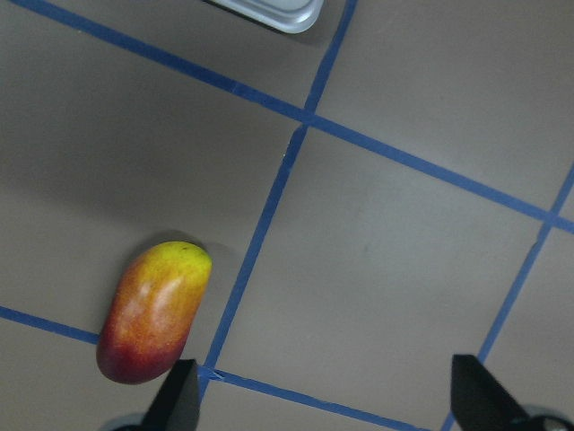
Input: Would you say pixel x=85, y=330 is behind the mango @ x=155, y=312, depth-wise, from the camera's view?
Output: yes
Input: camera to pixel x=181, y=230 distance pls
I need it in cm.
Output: 33.8
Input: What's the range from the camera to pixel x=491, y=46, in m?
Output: 0.329
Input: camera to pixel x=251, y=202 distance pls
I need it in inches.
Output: 13.3
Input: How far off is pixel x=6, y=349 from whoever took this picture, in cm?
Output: 34.5
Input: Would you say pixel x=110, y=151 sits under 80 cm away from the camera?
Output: yes
